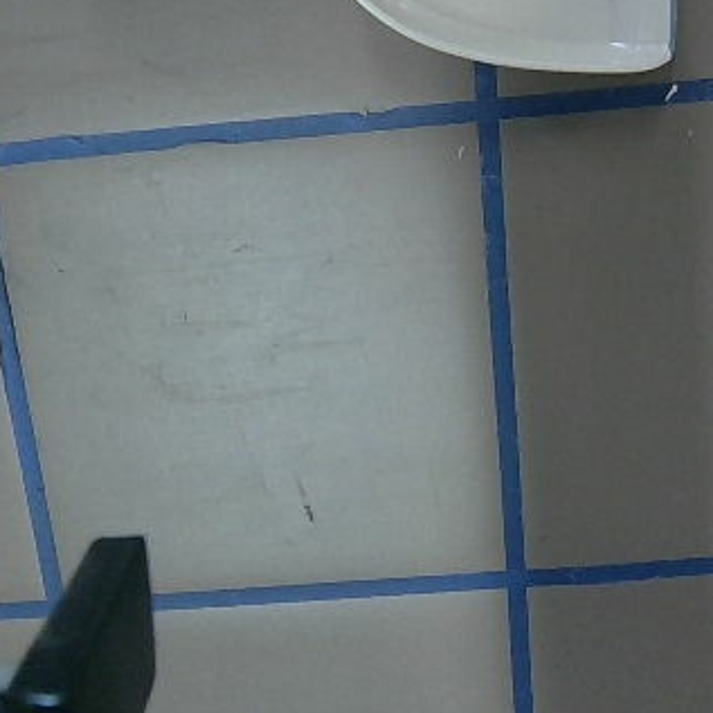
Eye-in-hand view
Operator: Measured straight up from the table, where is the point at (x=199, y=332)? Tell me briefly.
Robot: Its height is 0.0 cm.
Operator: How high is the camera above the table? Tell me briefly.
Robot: The camera is at 48.5 cm.
